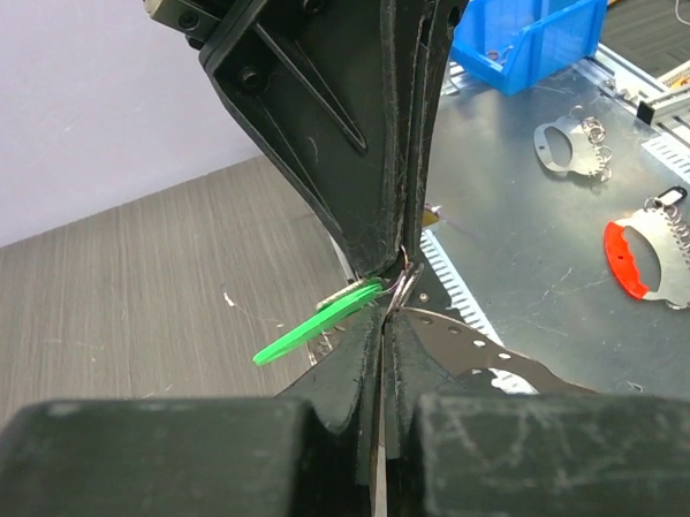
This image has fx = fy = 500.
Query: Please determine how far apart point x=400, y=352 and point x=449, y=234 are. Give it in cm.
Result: About 56.6cm apart.
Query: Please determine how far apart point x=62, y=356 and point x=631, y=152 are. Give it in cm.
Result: About 81.7cm apart.
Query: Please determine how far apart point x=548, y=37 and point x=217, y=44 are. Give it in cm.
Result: About 77.2cm apart.
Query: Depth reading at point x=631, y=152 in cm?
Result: Approximately 67.6cm.
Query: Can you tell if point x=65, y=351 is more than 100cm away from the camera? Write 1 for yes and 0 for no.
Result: 0
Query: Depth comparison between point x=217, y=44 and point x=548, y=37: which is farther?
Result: point x=548, y=37
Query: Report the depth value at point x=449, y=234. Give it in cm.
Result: I'd estimate 65.2cm.
